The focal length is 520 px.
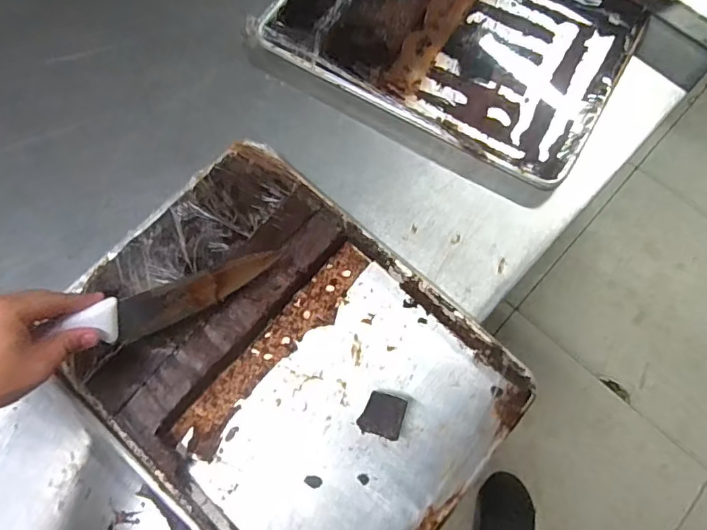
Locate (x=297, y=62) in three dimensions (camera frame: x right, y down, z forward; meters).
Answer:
(-0.073, -0.267, 0.682)

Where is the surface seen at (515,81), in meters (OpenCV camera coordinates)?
(0.216, -0.246, 0.688)

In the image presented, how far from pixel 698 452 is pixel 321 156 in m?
1.201

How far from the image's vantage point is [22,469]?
0.548m

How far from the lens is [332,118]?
2.210 ft

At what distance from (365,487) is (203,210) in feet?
1.148

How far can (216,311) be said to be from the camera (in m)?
0.571

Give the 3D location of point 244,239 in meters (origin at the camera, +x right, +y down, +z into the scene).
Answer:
(-0.123, -0.030, 0.597)

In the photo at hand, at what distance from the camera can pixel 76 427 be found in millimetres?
554

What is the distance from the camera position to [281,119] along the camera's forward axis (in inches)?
26.57

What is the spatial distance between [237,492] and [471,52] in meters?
0.610

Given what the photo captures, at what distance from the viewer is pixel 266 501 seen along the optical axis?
538mm

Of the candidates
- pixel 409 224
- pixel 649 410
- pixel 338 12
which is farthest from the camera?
pixel 649 410

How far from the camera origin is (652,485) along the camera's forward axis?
4.031ft

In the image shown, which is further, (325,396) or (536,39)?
(536,39)

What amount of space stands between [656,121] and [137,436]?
28.47 inches

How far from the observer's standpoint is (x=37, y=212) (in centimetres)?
63.7

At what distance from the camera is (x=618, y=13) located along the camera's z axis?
0.696m

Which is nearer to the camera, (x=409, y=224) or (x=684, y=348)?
(x=409, y=224)

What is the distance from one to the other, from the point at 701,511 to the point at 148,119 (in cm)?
140.5

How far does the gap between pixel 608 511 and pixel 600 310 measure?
1.609ft

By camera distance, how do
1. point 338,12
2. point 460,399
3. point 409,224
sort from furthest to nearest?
point 338,12, point 409,224, point 460,399

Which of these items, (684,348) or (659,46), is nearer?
(659,46)
